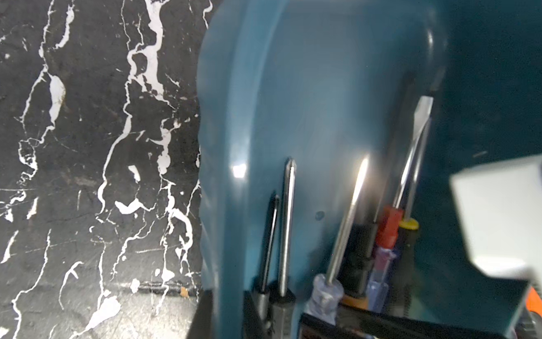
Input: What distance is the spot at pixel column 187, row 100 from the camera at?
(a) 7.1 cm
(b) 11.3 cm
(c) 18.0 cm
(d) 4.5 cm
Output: (c)
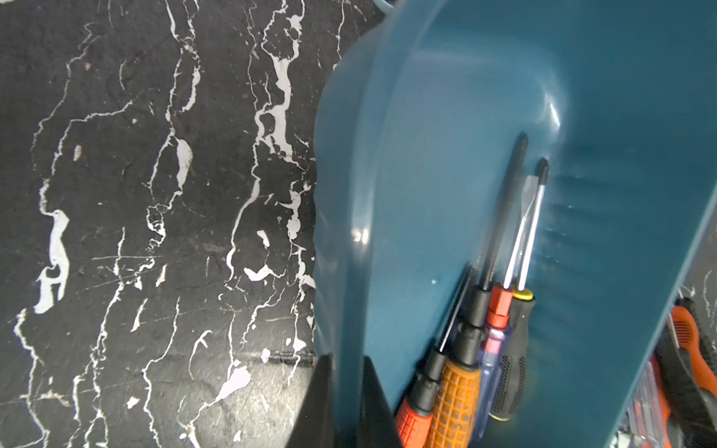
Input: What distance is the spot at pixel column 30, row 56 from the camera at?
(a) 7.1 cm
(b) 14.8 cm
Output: (b)
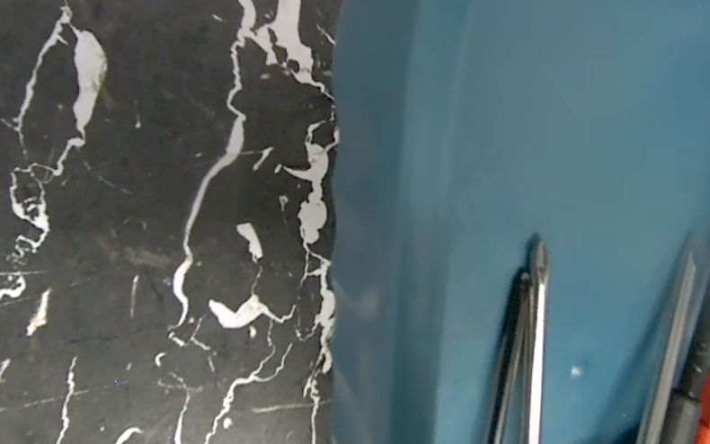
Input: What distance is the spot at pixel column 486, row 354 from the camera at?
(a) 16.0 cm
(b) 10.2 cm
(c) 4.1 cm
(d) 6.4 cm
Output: (a)
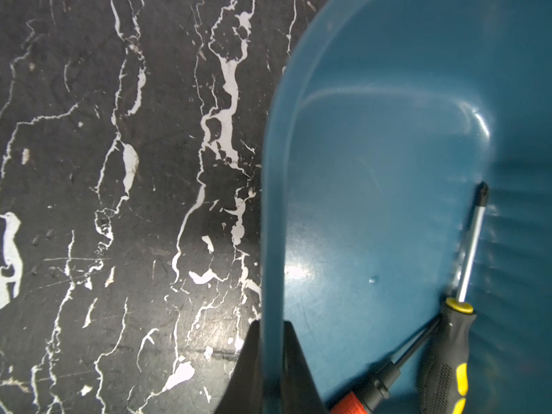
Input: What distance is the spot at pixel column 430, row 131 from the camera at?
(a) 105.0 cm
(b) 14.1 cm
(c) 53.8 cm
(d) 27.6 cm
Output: (b)
